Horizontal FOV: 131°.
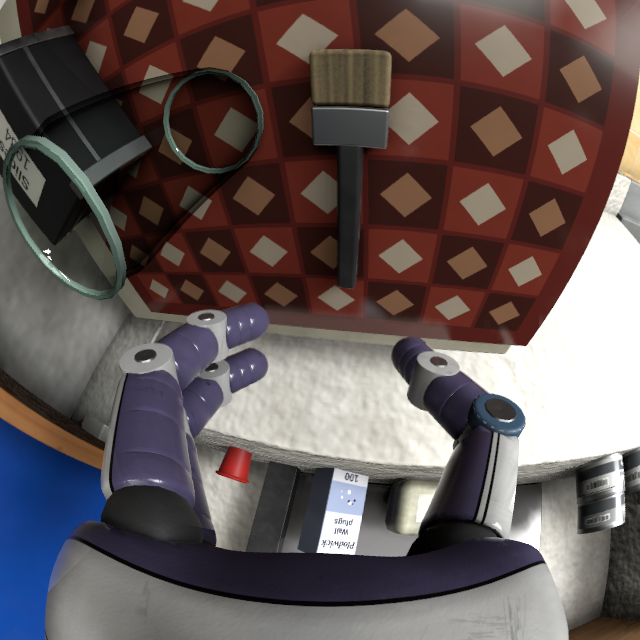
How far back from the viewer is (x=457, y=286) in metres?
0.248

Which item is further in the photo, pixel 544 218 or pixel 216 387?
pixel 544 218

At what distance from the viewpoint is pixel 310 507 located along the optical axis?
406 millimetres

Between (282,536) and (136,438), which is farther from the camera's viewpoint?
(282,536)

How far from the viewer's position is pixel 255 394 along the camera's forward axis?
0.423 meters

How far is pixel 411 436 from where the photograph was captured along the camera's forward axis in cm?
35.3

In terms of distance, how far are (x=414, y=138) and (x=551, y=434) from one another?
452mm

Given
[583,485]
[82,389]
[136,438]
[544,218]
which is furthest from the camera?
[82,389]

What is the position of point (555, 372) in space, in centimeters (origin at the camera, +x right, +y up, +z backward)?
(42.2, -9.4, -37.0)

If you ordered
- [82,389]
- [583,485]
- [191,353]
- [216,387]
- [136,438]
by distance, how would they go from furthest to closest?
[82,389], [583,485], [216,387], [191,353], [136,438]

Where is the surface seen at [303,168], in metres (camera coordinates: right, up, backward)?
(-0.013, 0.115, -0.191)

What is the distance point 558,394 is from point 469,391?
17.85 inches

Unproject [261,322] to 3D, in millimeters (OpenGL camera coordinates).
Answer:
(-25, -1, -115)

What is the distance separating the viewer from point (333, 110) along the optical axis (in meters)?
0.141

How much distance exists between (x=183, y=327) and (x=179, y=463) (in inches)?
2.21

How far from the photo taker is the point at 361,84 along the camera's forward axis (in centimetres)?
12.5

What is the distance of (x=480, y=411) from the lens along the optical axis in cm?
7.3

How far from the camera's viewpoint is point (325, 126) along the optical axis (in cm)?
15.1

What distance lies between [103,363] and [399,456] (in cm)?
62.2

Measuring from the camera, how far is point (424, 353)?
109 millimetres

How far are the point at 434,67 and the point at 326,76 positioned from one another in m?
0.069

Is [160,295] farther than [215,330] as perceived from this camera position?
Yes

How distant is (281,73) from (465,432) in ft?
0.726
